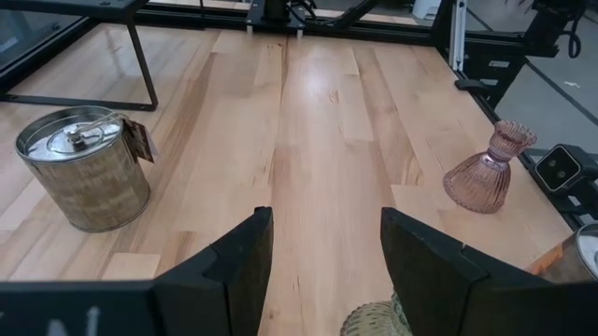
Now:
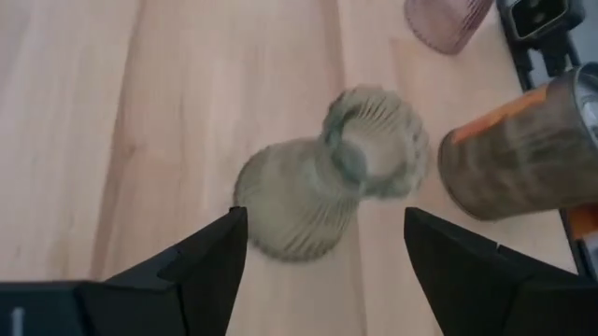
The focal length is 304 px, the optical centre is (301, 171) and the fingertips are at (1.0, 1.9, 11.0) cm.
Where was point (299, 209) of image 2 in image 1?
out of view
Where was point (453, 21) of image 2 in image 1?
[486, 187]
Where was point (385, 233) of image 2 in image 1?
out of view
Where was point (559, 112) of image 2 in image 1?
[574, 266]
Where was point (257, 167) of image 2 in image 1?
[354, 325]
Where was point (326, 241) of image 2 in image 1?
out of view
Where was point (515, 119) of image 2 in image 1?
[548, 270]
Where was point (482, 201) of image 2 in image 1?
out of view
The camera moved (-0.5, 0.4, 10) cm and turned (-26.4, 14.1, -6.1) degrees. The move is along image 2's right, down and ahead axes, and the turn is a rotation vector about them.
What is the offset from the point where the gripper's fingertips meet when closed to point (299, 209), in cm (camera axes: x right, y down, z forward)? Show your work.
Match in image 1: out of view, so can't triangulate
Depth ~ 14.0 cm
Right of the camera = (x - centre x) * depth / focal length = (299 - 301) * 14.0 / 304 = -0.1 cm
Down from the camera = (y - centre y) * depth / focal length = (209 - 171) * 14.0 / 304 = 1.8 cm
From the fingertips = (right, down, depth) - fingertips = (-0.1, 1.8, 14.0) - (1.0, 1.9, 11.0) = (-1.1, -0.1, 3.0) cm
If I closed now, would that point be between the fingertips? no
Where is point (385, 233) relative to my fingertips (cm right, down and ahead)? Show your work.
Match in image 1: out of view, so can't triangulate
Depth ~ 19.3 cm
Right of the camera = (x - centre x) * depth / focal length = (385 - 301) * 19.3 / 304 = 5.3 cm
Down from the camera = (y - centre y) * depth / focal length = (233 - 171) * 19.3 / 304 = 3.9 cm
From the fingertips = (right, down, depth) - fingertips = (5.3, 3.9, 19.3) - (1.0, 1.9, 11.0) = (4.3, 2.0, 8.3) cm
If I closed now, would that point be between the fingertips? no
